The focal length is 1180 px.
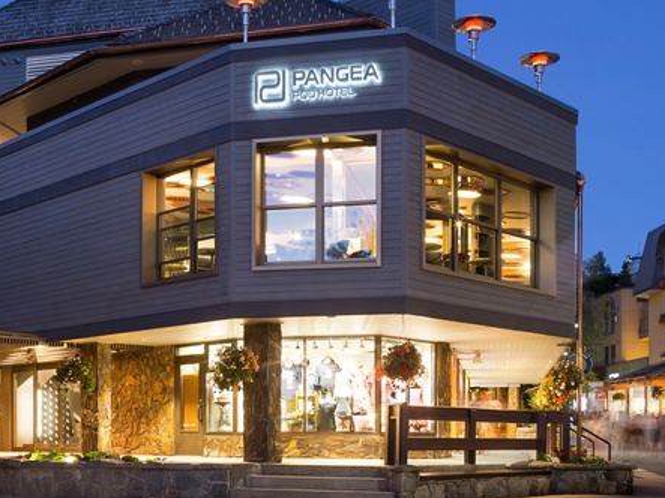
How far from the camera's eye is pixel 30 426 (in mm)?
27628

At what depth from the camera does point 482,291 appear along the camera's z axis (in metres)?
21.8

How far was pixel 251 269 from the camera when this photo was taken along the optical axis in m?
20.0

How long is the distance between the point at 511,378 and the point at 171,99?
13.6 m

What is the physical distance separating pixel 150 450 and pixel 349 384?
4.91 m

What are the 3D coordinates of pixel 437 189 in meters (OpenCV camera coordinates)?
(1.86, -1.06, 21.19)

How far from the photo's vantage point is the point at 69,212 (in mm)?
24002

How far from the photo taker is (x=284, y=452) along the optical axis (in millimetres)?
21507

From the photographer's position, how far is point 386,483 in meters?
18.1

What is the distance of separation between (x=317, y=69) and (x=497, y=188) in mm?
4648

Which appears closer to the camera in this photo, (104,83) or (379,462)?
(379,462)

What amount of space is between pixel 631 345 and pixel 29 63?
2245 inches

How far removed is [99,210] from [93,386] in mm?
3606

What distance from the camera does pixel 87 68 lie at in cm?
2496

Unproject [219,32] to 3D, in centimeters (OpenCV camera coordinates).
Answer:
(-230, -443, 2390)

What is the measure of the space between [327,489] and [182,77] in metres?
7.81

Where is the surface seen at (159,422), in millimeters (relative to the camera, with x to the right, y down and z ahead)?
(-3546, 3551, 24313)

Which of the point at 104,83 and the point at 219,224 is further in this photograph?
the point at 104,83

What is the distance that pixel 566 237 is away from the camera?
2417 cm

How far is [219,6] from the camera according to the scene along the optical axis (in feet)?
83.2

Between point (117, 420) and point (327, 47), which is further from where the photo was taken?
point (117, 420)
